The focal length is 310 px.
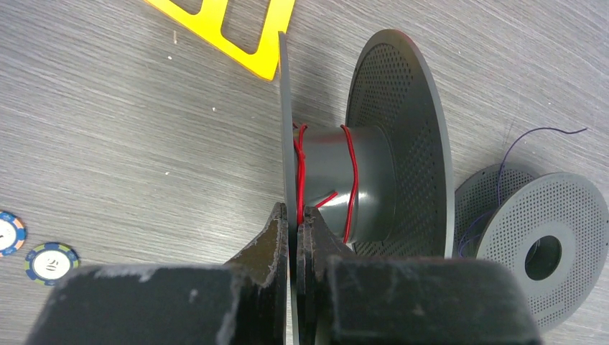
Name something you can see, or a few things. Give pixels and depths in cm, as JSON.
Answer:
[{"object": "dark grey disc spool", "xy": [373, 180], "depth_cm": 18.0}]

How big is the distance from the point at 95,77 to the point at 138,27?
54 millimetres

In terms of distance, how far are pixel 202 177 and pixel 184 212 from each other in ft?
0.122

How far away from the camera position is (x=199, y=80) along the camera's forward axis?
0.907ft

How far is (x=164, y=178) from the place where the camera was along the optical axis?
0.933ft

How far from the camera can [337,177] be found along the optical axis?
0.179m

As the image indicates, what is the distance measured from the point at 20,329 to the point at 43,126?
18.4 centimetres

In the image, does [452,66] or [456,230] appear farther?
[456,230]

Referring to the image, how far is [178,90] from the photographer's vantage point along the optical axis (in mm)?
273

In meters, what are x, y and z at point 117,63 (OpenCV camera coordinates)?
(-0.156, -0.091, 0.257)

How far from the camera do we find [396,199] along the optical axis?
17.8cm

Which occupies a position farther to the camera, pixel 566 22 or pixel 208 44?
pixel 566 22

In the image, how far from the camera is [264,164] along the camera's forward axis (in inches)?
12.08

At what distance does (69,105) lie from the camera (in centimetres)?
25.3

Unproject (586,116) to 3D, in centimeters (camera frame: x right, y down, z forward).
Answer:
(37.9, -7.6, 41.3)

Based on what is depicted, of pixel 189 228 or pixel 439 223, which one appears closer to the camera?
pixel 439 223

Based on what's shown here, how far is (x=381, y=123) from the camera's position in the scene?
0.193 meters

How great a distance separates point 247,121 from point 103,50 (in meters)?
0.130
